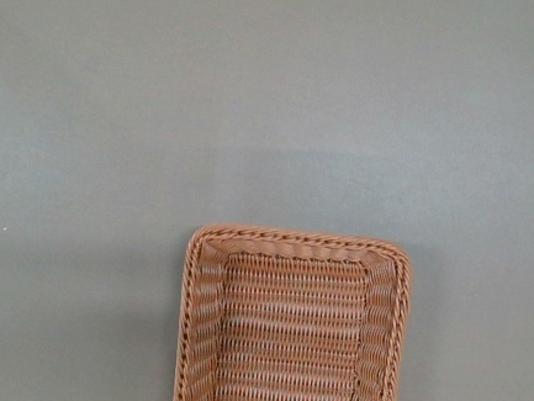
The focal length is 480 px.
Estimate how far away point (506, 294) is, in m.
0.572
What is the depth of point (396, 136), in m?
0.558
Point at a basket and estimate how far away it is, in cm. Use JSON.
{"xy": [294, 316], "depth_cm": 57.0}
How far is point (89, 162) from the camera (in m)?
0.559
